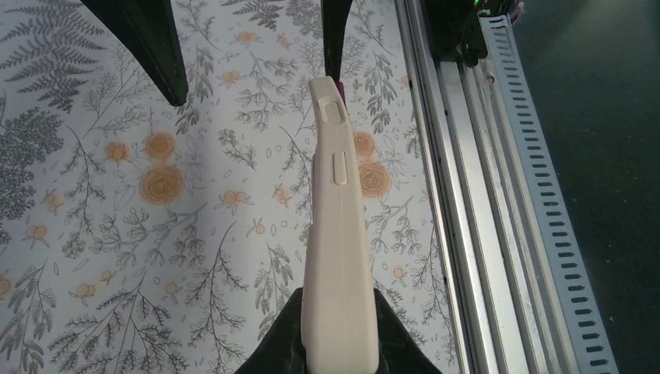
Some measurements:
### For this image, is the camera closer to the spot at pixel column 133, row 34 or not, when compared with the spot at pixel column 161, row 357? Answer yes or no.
Yes.

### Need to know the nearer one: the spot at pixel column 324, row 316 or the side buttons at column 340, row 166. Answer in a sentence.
Measured from the camera, the closer of the spot at pixel column 324, row 316 and the side buttons at column 340, row 166 is the spot at pixel column 324, row 316.

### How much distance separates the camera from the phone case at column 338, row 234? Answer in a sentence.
The camera depth at the phone case at column 338, row 234 is 82mm.

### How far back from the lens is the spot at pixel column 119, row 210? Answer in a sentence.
The z-distance from the camera to the spot at pixel column 119, row 210 is 303mm.

